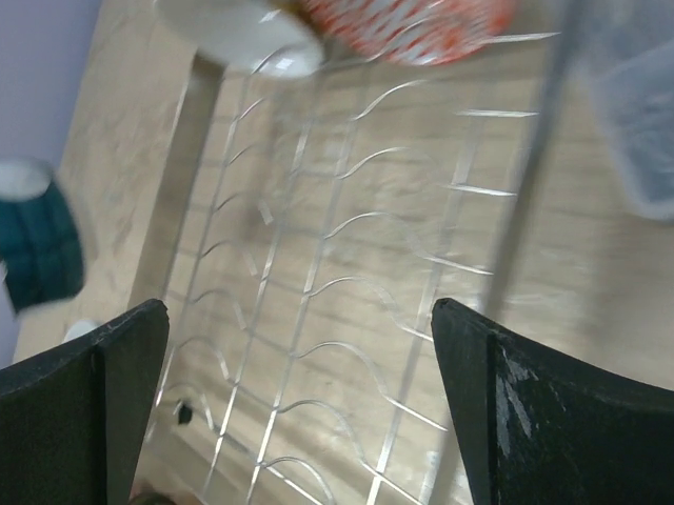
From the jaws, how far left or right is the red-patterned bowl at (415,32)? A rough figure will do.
Just about 3 in to the right.

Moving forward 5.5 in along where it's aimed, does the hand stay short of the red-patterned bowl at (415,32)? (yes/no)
yes

